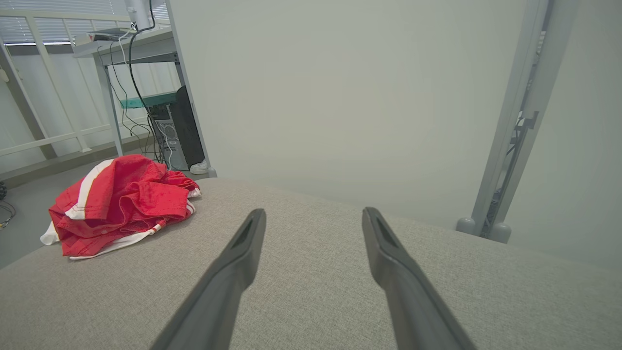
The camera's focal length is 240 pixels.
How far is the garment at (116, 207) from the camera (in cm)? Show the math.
Actual size: about 13.6 cm
Endpoints: (96, 165), (134, 243)
Size in pixels = sqrt((134 - 96)^2 + (243 - 165)^2) = 87 px
Depth = focal length * actual size / size in pixels = 240 * 13.6 / 87 = 37.5 cm
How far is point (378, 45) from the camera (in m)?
0.542
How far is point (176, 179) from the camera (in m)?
0.453
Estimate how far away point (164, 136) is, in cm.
140.3
